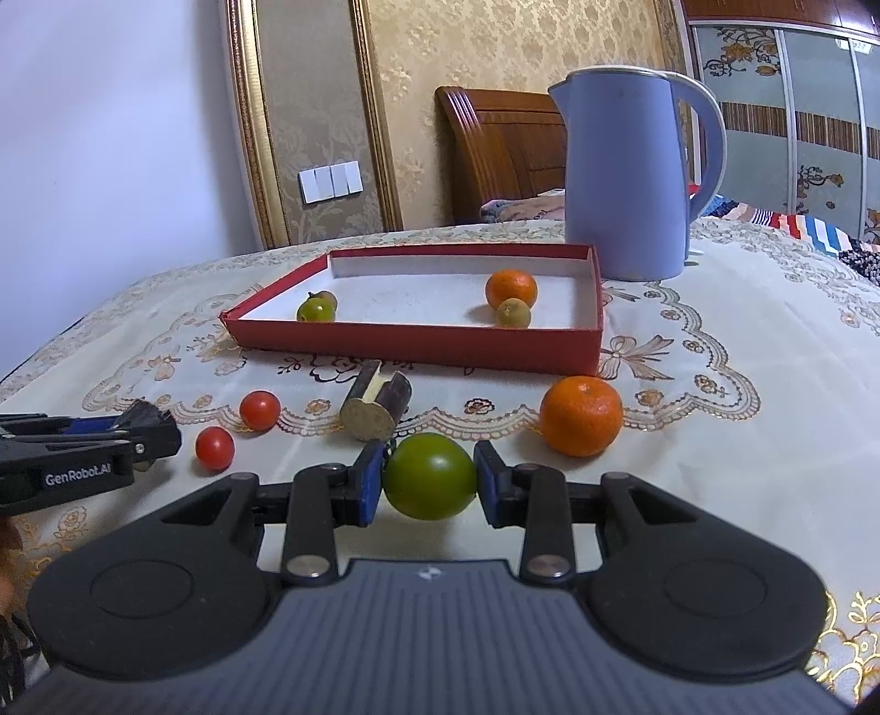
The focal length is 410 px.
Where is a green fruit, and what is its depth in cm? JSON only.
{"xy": [429, 477], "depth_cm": 12.3}
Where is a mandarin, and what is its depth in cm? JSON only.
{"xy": [582, 411], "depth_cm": 18.8}
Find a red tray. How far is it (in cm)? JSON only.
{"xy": [411, 303], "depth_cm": 40.1}
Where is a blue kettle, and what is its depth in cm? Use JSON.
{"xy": [627, 204], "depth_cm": 37.4}
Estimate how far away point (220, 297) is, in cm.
54.0
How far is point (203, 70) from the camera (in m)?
0.80
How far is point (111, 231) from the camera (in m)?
0.80
